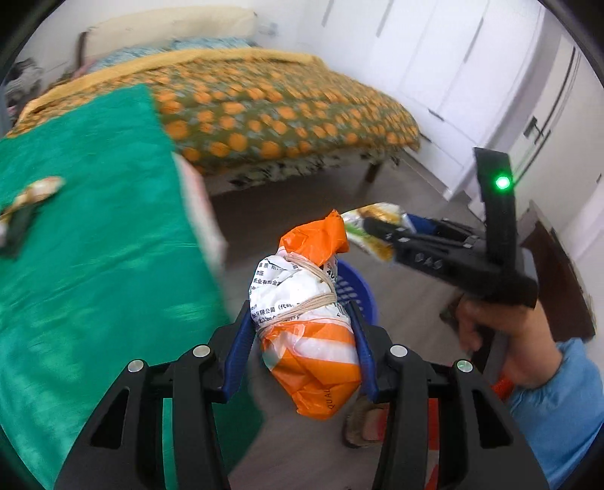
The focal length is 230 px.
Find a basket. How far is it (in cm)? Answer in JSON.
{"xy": [351, 288], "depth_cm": 51.5}
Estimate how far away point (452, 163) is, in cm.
133.9
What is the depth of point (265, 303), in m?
0.10
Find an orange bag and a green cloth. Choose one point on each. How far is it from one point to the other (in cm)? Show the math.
Orange bag: pixel (305, 332), depth ~ 9.2 cm
Green cloth: pixel (110, 281), depth ~ 14.0 cm
Difference across the image ~ 15.9 cm
Depth difference = 14.0 - 9.2 = 4.8 cm
Distance = sqrt(difference across the image**2 + depth difference**2) = sqrt(15.9**2 + 4.8**2) = 16.6 cm
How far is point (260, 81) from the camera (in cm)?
59.1
